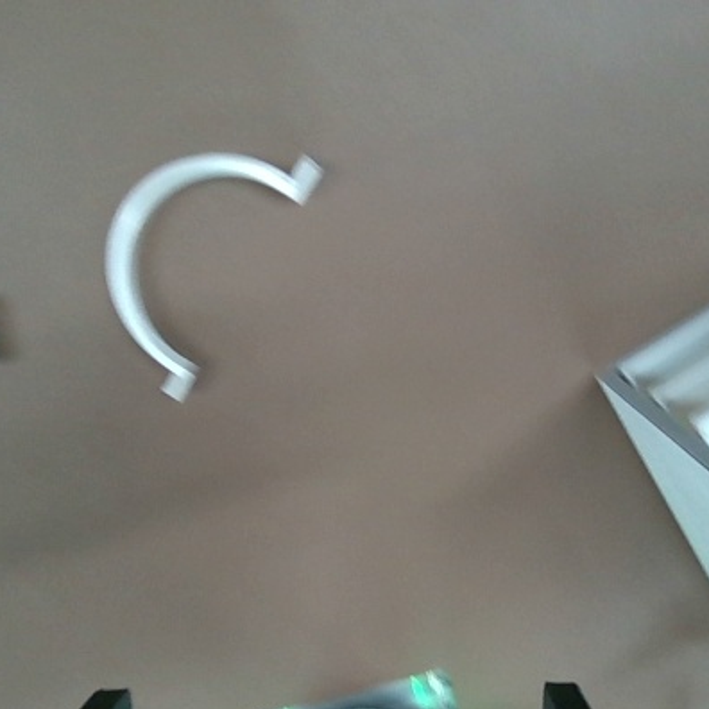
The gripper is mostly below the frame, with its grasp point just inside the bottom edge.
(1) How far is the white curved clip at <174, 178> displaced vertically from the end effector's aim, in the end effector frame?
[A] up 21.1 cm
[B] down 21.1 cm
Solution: [A] up 21.1 cm
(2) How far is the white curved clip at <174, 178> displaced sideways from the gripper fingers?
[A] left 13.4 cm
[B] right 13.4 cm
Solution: [A] left 13.4 cm
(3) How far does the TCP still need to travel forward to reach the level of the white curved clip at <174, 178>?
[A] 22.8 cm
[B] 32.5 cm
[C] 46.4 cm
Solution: [B] 32.5 cm
